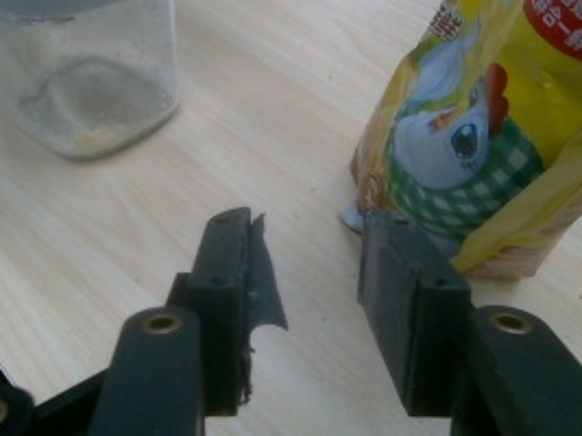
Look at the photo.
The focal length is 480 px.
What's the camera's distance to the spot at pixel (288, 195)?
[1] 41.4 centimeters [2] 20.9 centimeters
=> [2] 20.9 centimeters
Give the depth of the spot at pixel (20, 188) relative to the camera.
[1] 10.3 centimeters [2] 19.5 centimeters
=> [2] 19.5 centimeters
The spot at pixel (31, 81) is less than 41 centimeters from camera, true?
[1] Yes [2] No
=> [1] Yes
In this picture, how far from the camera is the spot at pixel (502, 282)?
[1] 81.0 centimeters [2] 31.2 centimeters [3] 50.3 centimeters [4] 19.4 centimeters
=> [4] 19.4 centimeters
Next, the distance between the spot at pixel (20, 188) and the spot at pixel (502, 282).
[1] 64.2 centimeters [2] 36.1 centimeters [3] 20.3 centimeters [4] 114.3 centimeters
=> [3] 20.3 centimeters
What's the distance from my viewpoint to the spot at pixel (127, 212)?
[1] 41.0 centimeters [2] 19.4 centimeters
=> [2] 19.4 centimeters
